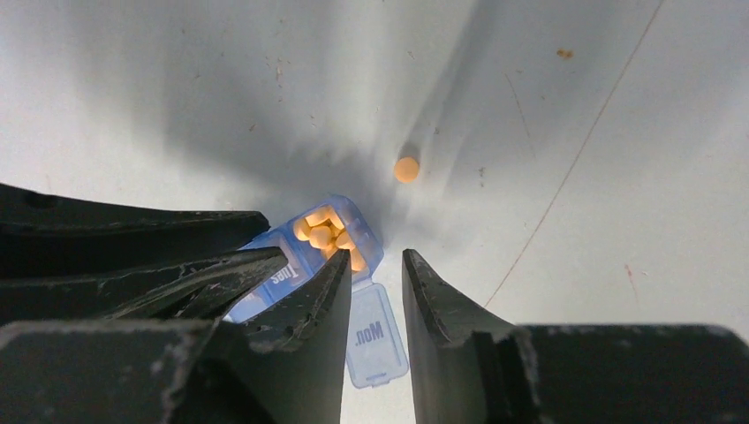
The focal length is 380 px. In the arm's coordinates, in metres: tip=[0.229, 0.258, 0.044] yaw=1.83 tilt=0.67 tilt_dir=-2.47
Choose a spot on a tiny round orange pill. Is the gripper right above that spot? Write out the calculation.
Tiny round orange pill: pixel (303, 229)
Spot straight below the gripper: (395, 233)
Error right in the picture ≈ -0.037 m
Error up in the picture ≈ 0.005 m
Picture right, in the arm's axes = (cos(yaw), sin(yaw)) = (cos(1.83), sin(1.83)) = (-0.256, 0.967)
Picture up, in the arm's axes = (-sin(yaw), cos(yaw)) = (-0.967, -0.256)
Move = error right * picture right + error up * picture up = -0.037 * (-0.256, 0.967) + 0.005 * (-0.967, -0.256) = (0.005, -0.037) m
Target = tip + move = (0.229, 0.258) + (0.005, -0.037) = (0.234, 0.221) m
Length of the move = sqrt(0.005^2 + (-0.037)^2) = 0.037 m
Lined up (within 0.02 m)? 0.037 >= 0.02, so no
